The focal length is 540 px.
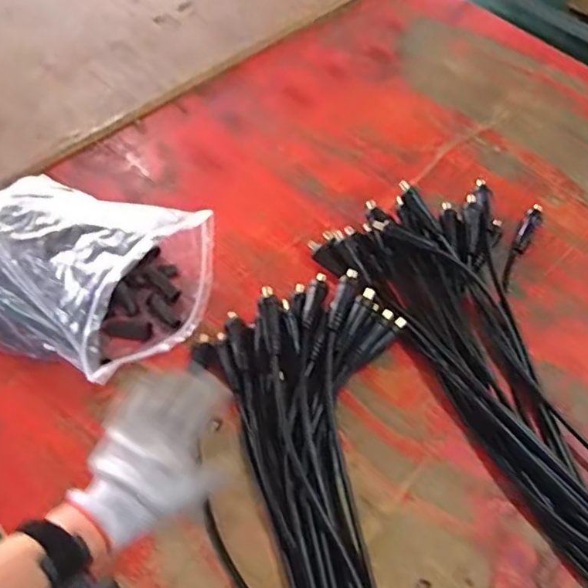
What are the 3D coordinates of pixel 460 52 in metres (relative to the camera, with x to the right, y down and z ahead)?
(0.330, -0.471, 1.060)

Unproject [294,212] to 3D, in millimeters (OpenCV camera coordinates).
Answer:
(4, -130, 887)

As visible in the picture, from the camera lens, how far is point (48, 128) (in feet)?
3.254

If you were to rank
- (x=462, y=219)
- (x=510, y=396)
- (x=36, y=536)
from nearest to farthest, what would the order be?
(x=36, y=536), (x=510, y=396), (x=462, y=219)

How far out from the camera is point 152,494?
1.662 feet

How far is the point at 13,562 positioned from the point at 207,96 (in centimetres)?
84.5

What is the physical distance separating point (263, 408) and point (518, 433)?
0.325 meters

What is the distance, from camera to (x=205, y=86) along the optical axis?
1060mm

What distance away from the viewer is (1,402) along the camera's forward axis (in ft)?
2.438

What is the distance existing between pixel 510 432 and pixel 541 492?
79 mm

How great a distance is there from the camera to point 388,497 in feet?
2.060

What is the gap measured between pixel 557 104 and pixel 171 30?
2.538 feet

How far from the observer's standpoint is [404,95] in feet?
3.345

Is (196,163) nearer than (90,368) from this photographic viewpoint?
No

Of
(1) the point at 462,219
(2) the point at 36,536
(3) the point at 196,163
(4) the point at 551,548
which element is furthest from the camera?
(3) the point at 196,163

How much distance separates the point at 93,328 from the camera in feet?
2.048

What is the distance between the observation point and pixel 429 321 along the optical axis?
0.740 meters

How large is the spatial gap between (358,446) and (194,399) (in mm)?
242

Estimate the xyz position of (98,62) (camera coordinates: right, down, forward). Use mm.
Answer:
(-361, -434, 1098)

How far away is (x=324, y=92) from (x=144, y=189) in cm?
38.0

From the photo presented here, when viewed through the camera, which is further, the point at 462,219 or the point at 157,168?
the point at 157,168

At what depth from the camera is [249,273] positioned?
0.811m

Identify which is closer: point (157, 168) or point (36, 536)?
point (36, 536)
